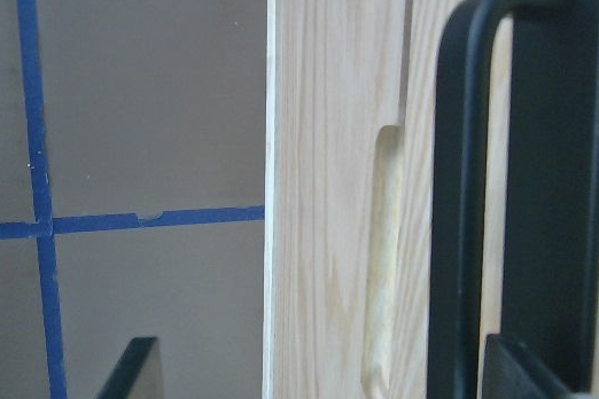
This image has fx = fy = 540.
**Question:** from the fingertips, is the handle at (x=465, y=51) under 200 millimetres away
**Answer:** yes

